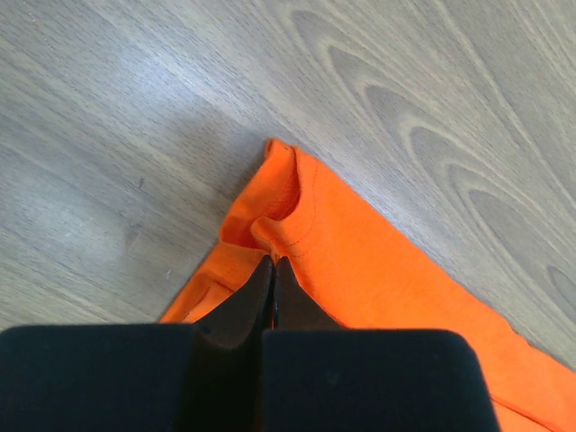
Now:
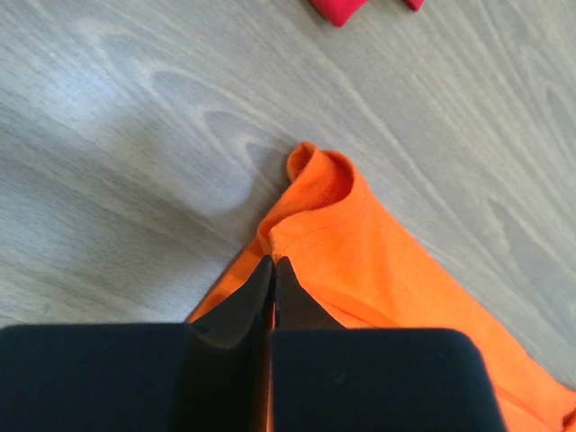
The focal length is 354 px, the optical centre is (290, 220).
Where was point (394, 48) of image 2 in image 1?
out of view
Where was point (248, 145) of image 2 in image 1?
[331, 48]
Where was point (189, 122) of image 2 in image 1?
[277, 19]
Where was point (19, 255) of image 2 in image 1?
[123, 128]
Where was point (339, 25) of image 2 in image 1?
out of view
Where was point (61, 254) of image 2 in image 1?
[157, 133]
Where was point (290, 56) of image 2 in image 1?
out of view
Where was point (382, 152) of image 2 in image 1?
[464, 72]
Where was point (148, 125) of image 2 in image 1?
[241, 18]
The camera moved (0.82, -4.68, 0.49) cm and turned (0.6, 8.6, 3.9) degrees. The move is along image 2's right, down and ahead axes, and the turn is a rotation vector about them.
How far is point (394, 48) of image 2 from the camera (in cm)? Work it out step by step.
Same point in image 1: out of view, so can't triangulate
Estimated depth ~ 19.4 cm
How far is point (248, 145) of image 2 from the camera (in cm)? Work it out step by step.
Same point in image 1: (331, 48)
Lens distortion: small
Without the rotation = (331, 48) rotated by (-0.6, -8.6, -3.9) degrees = (266, 53)
Parallax in y = 53 - 145 = -92 px
Pixels from centre = 53 - 220 = -167 px
Depth = (focal length * move down - pixels from centre * move ahead) / parallax = (354 * (-4.68) - (-167) * 0.49) / (-92) = (-1656.72 - (-81.83)) / (-92) = -1574.89 / (-92) = 17.1 cm
